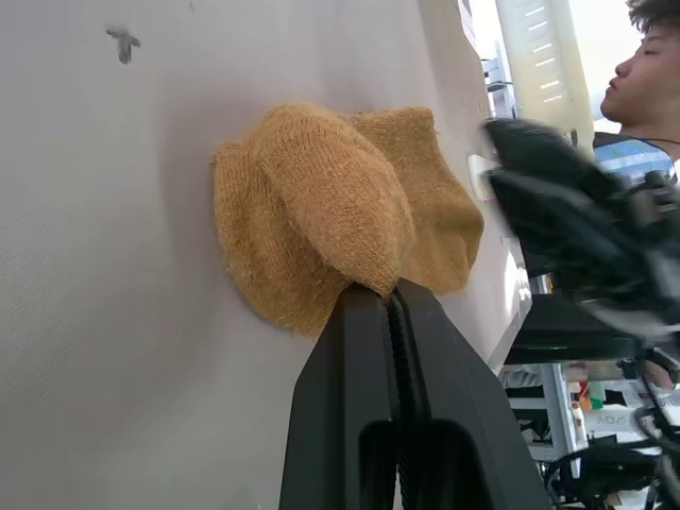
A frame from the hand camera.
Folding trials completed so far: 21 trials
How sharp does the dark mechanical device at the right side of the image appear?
It appears noticeably blurred.
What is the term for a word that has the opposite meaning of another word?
An antonym
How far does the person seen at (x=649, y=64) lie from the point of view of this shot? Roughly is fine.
about 815 millimetres
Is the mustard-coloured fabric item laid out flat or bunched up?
Bunched up and folded over
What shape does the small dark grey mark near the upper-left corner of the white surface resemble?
Cross
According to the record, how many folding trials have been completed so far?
21 trials
